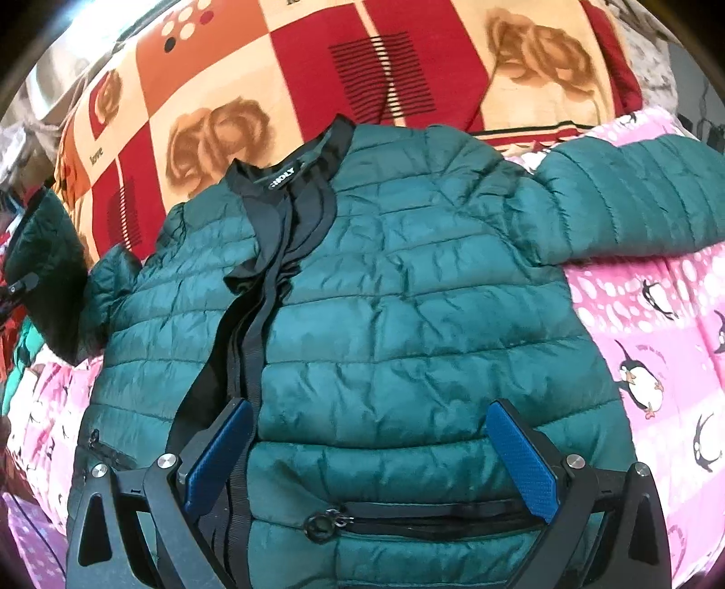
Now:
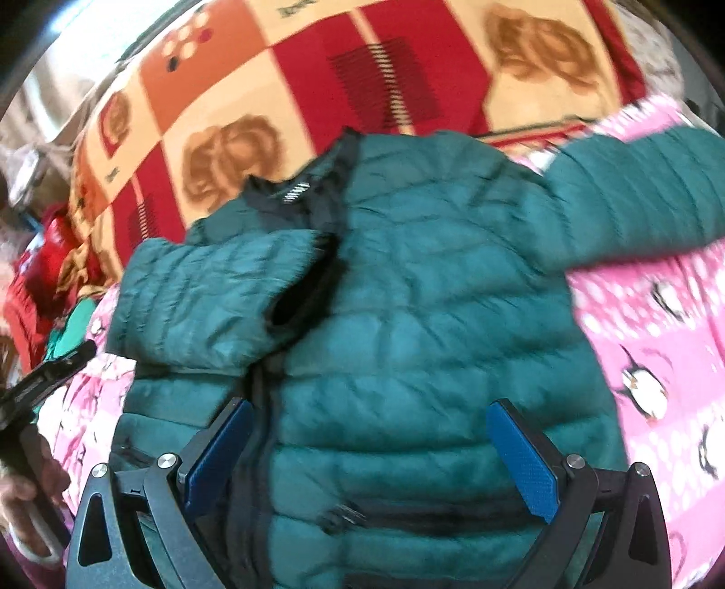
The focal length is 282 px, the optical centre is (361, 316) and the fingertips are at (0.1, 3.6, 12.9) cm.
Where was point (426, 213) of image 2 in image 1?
[418, 203]
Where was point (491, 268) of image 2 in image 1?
[488, 258]
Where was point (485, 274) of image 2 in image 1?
[482, 263]
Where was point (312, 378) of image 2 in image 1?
[296, 367]
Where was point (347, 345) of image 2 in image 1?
[334, 331]
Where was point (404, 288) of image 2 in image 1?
[396, 274]
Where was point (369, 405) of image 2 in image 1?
[359, 396]
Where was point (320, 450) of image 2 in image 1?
[305, 446]
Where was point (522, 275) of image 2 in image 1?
[519, 266]
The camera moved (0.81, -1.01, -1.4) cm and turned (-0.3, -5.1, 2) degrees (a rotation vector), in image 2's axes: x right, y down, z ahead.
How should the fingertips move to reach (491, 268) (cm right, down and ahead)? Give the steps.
Same point in image 1: (488, 258)
Lens distortion: small
Without the rotation = (488, 258) rotated by (0.3, 5.1, -2) degrees = (517, 249)
Parallax in x = 517 - 491 = 26 px
Pixels from centre = 517 - 361 = 156 px
Depth = (focal length * move right - pixels from centre * move ahead) / parallax = (282 * 0.81 - 156 * (-1.4)) / 26 = (228.42 - (-218.4)) / 26 = 446.82 / 26 = 17.2 cm
Right of the camera ≈ 8.7 cm
Down from the camera ≈ -3.2 cm
From the fingertips = (right, down, depth) - fingertips = (8.7, -3.2, 17.2) - (0.1, 3.6, 12.9) = (8.6, -6.8, 4.3) cm
If I closed now, would that point be between the fingertips? no
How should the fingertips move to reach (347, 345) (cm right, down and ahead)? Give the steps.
Same point in image 1: (334, 331)
Lens distortion: small
Without the rotation = (334, 331) rotated by (0.3, 5.1, -2) degrees = (360, 330)
Parallax in y = 330 - 345 = -15 px
Pixels from centre = 330 - 316 = 14 px
Depth = (focal length * move down - pixels from centre * move ahead) / parallax = (282 * (-1.01) - 14 * (-1.4)) / (-15) = (-284.82 - (-19.6)) / (-15) = -265.22 / (-15) = 17.7 cm
Right of the camera = (x - centre x) * depth / focal length = (347 - 361) * 17.7 / 282 = -0.9 cm
Down from the camera = (y - centre y) * depth / focal length = (345 - 316) * 17.7 / 282 = 1.8 cm
From the fingertips = (right, down, depth) - fingertips = (-0.9, 1.8, 17.7) - (0.1, 3.6, 12.9) = (-1.0, -1.8, 4.8) cm
If I closed now, would that point be between the fingertips? no
